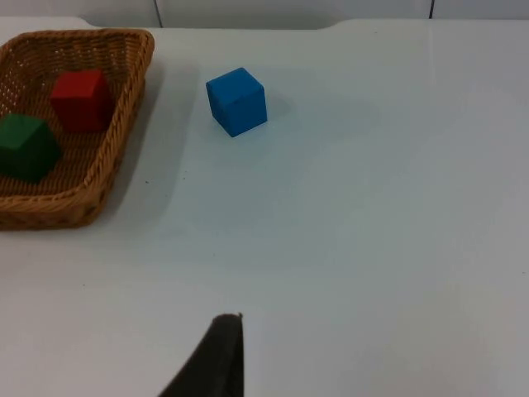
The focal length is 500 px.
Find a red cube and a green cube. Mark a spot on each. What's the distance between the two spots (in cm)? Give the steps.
Red cube: pixel (81, 101), depth ≈ 55.5 cm
Green cube: pixel (30, 150), depth ≈ 51.8 cm
Gap in the image plane ≈ 7.0 cm
Depth gap = 55.5 - 51.8 = 3.7 cm
Total distance = sqrt(gap in the image plane^2 + depth gap^2) = sqrt(7.0^2 + 3.7^2) = 7.9 cm
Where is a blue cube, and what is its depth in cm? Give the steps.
Location: (235, 95)
Edges: (225, 73), (250, 128)
Span in the image = sqrt((250 - 225)^2 + (128 - 73)^2) = 60 px
Physical span ≈ 6.6 cm
Depth = focal length * physical span / span in the image = 500 * 6.6 / 60 = 55.0 cm
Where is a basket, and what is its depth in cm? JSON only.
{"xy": [69, 198], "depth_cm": 44.7}
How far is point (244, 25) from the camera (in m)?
0.756
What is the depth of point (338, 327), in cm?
41.7
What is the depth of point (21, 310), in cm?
45.5
